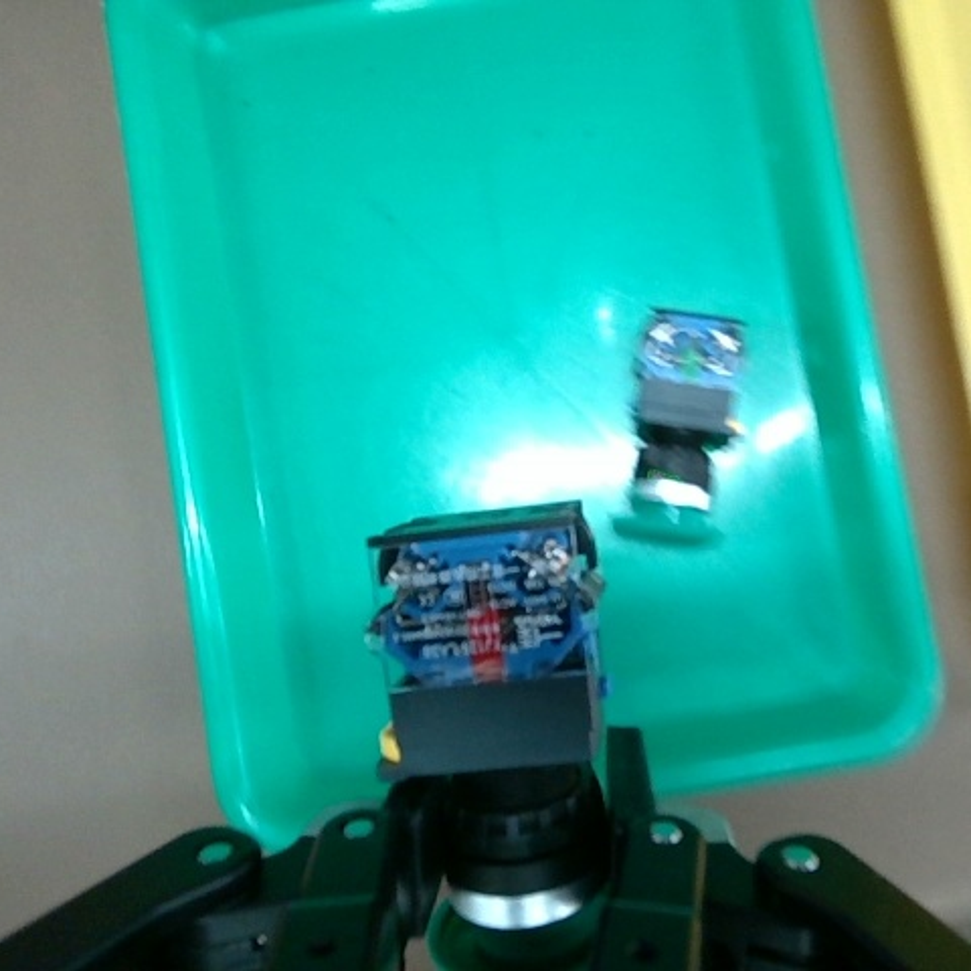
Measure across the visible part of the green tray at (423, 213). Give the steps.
Actual size ~ 24.6 cm
Edge pixels: (167, 428), (870, 329)
Size in pixels = sqrt((870 - 167)**2 + (428 - 329)**2) = 710 px
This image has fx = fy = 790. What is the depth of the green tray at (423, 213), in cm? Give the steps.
Distance = focal length * actual size / size in pixels = 790 * 24.6 / 710 = 27.4 cm
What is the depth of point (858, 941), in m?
0.09
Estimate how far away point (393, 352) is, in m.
0.30
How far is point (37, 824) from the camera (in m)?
0.29
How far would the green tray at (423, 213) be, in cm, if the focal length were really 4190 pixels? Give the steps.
Distance = focal length * actual size / size in pixels = 4190 * 24.6 / 710 = 145.2 cm
